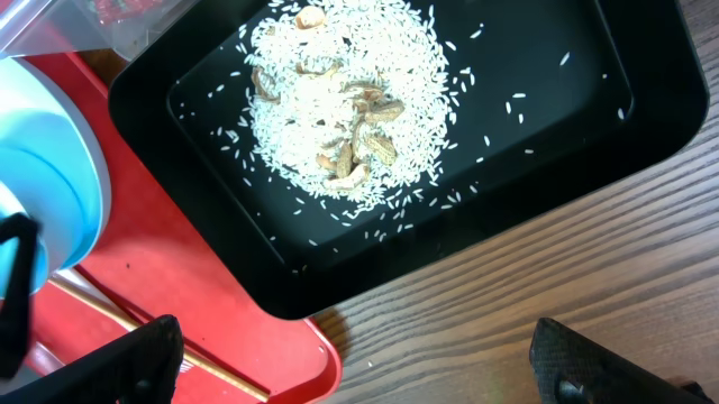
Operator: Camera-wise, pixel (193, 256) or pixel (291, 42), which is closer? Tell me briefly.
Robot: Pixel (291, 42), I think.
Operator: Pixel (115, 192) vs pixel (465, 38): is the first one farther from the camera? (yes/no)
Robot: yes
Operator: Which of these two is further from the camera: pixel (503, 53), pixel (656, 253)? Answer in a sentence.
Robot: Pixel (656, 253) is the farther one.
